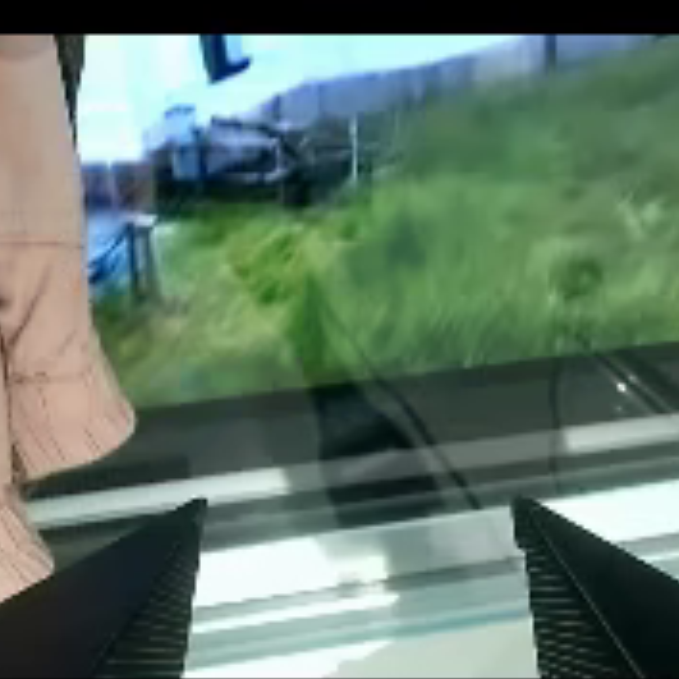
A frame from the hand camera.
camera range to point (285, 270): 353mm
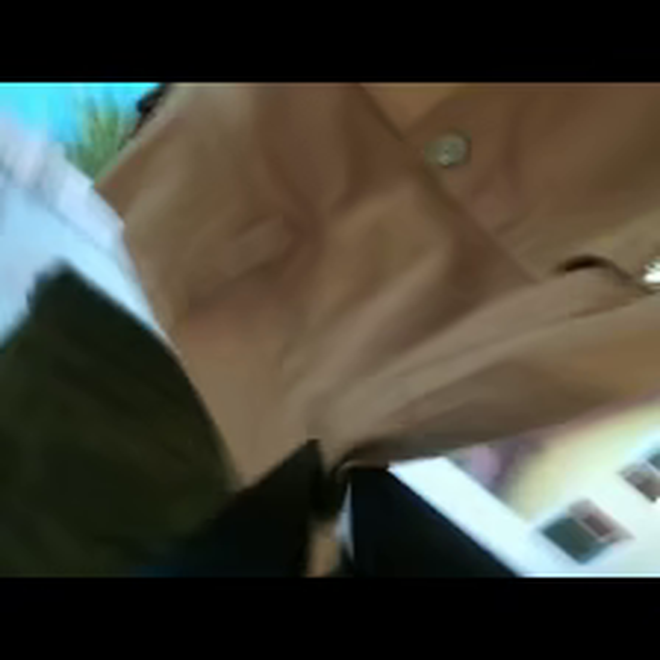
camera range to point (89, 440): 395mm
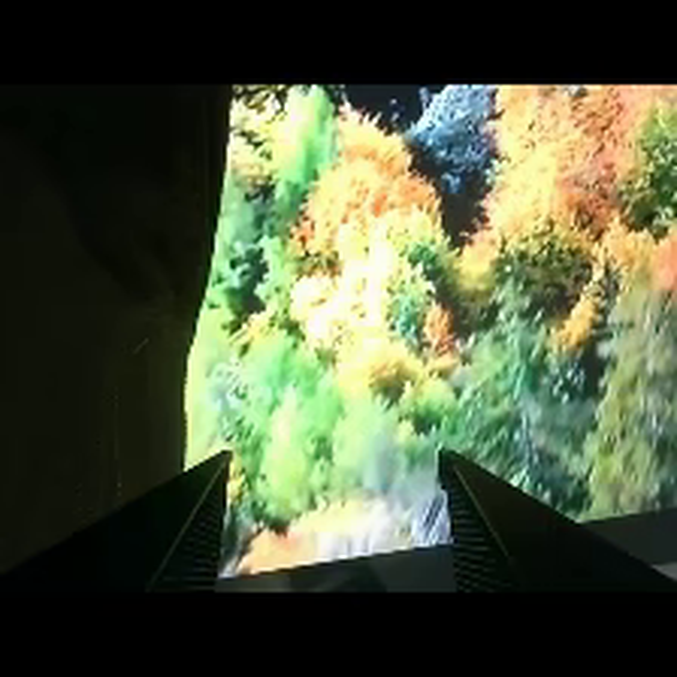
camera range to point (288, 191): 335mm
